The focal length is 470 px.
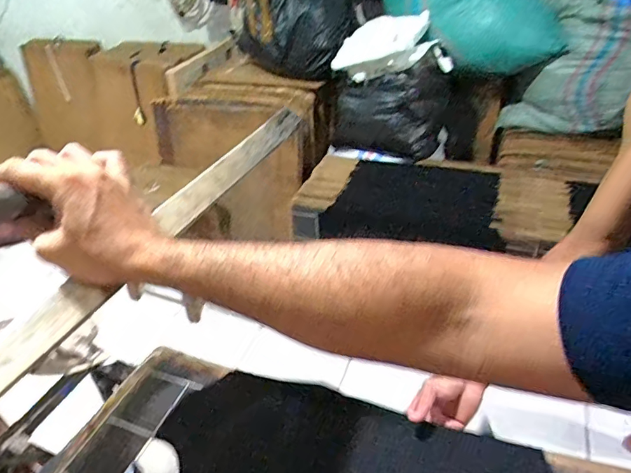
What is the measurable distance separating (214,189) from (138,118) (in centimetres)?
231.7

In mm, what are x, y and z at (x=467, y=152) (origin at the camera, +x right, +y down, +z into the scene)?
(700, -386, 2185)

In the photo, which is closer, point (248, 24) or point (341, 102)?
point (341, 102)

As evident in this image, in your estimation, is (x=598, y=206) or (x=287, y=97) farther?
(x=287, y=97)

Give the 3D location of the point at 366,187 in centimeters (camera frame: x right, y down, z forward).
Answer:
(17.9, -17.5, 167.6)

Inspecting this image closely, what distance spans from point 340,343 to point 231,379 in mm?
516

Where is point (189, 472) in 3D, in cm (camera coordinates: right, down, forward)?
(-17.9, 33.6, 67.6)

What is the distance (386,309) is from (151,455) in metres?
0.586

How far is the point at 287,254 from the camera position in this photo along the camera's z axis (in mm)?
337

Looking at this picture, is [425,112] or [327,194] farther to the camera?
[425,112]

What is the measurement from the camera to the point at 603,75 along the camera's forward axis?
1.748 m

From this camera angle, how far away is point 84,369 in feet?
2.971

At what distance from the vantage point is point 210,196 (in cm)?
49.6

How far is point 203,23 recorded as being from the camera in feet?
8.235

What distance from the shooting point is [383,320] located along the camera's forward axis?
0.986 ft

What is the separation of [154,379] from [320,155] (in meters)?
1.190

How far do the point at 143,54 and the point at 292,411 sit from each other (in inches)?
88.82

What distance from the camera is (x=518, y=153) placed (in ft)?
6.022

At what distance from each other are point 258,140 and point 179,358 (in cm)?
48.7

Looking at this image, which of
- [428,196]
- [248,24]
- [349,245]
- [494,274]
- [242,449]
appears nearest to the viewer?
[494,274]

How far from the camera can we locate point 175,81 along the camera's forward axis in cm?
199.1

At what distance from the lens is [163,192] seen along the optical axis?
74.10 inches

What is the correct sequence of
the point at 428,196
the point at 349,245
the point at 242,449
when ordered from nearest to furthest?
the point at 349,245 → the point at 242,449 → the point at 428,196
